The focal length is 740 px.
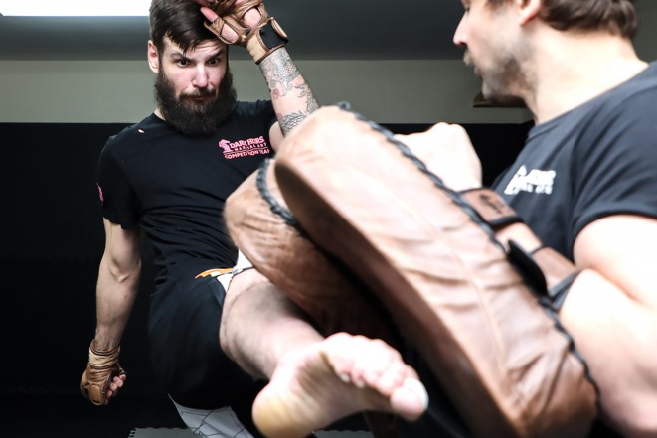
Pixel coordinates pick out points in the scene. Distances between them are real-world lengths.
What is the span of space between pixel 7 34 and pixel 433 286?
6.25 meters

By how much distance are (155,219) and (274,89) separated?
551 millimetres

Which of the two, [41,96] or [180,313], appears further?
[41,96]

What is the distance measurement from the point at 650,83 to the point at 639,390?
0.33 metres

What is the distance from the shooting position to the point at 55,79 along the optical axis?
7.09 m

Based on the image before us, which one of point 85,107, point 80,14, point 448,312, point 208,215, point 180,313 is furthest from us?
point 85,107

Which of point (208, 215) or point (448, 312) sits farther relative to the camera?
point (208, 215)

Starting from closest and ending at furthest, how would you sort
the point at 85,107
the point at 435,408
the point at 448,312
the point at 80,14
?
1. the point at 448,312
2. the point at 435,408
3. the point at 80,14
4. the point at 85,107

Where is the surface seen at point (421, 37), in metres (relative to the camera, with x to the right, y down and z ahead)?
(0.79, -1.53, 6.25)

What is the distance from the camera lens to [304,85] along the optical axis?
2.08m

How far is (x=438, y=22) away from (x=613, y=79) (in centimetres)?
506

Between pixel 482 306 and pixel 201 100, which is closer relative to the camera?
pixel 482 306

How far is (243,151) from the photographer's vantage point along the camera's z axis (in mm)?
2274

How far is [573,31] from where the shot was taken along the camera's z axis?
0.91 metres

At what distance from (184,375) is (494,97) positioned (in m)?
1.08

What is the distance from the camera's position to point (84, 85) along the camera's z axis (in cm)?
709

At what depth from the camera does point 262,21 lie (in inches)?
81.1

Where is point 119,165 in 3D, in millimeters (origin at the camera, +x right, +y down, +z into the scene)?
(-638, -164, 2261)

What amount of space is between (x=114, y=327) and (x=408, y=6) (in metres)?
3.64

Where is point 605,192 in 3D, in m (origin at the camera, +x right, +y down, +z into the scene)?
(0.28, -0.03, 0.75)

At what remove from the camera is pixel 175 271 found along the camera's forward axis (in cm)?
209

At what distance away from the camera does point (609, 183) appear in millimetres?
754

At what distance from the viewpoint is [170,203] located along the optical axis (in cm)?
219
